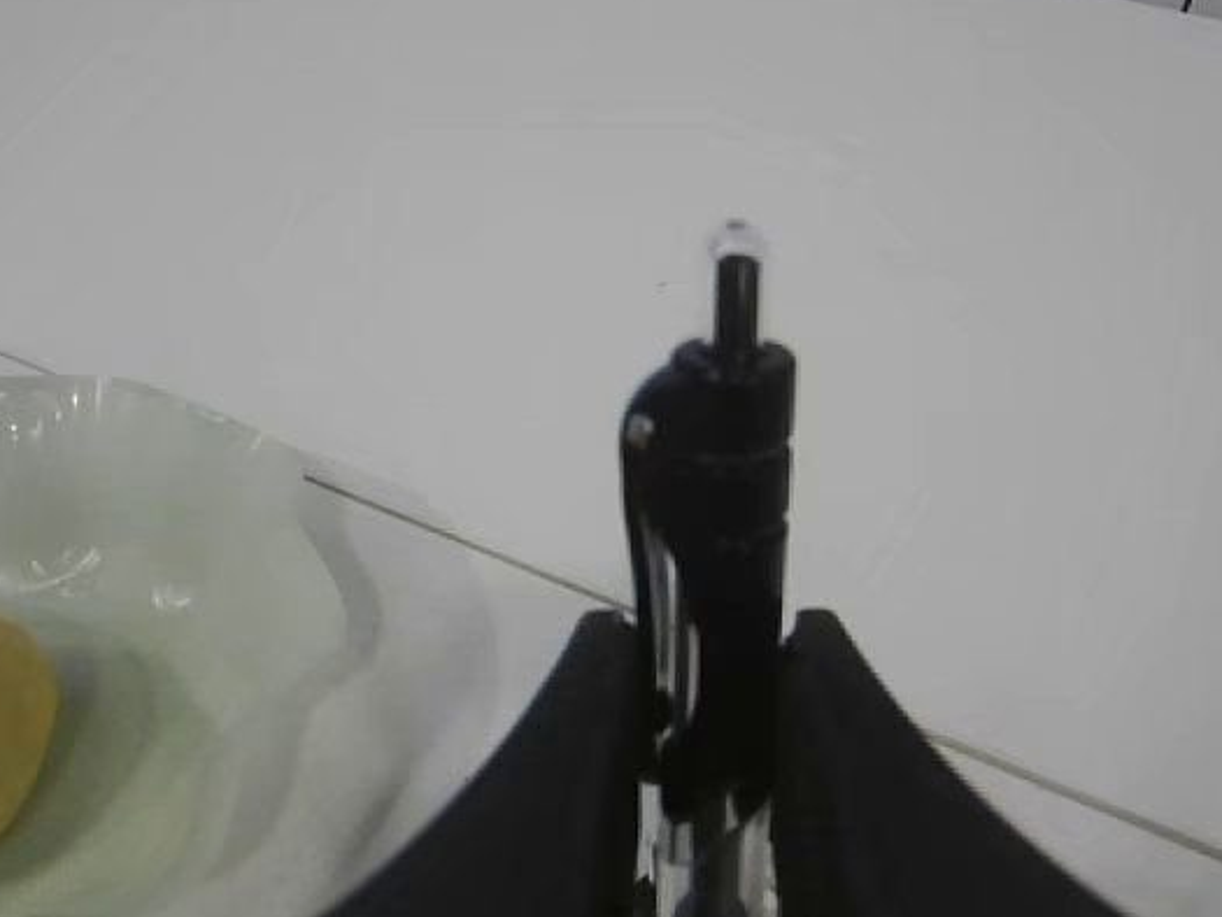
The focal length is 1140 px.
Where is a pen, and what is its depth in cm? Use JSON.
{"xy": [704, 436], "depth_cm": 10.0}
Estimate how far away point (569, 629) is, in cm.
39.2
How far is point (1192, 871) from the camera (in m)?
0.334
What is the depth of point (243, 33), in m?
0.699
